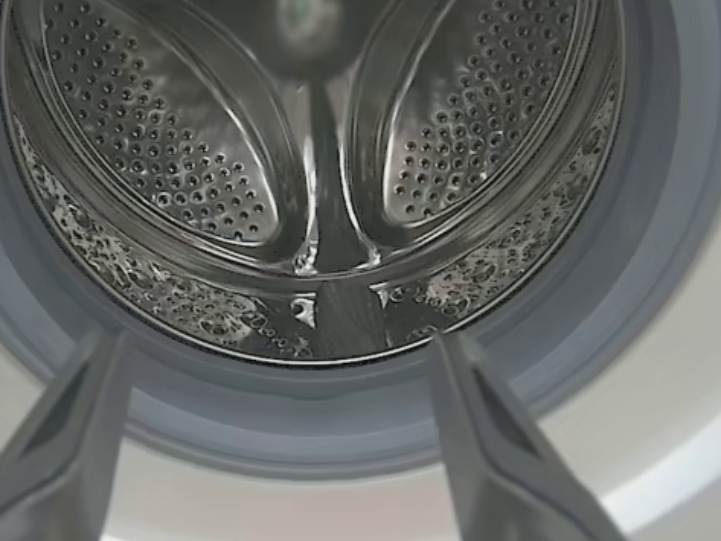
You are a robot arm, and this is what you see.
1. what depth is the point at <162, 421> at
12.6 in
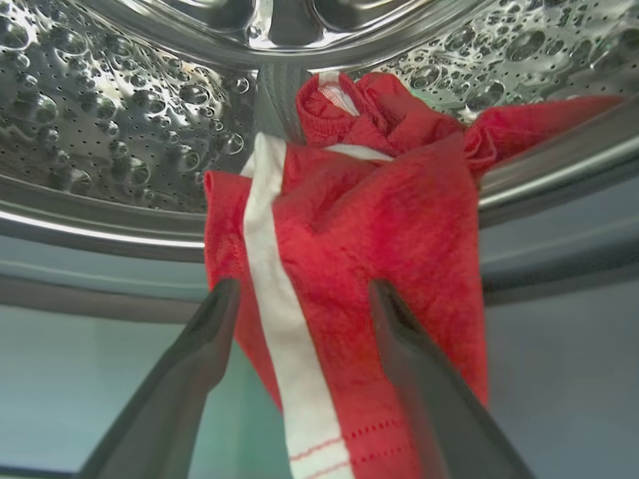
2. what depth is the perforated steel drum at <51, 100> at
8.3 in
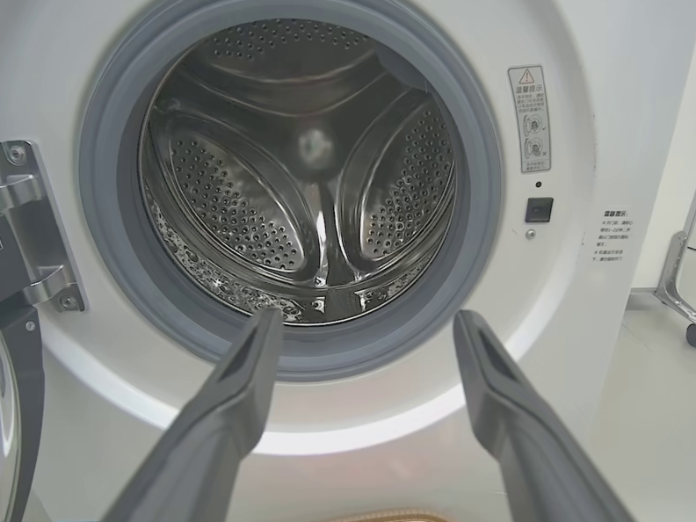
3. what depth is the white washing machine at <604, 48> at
10.3 in
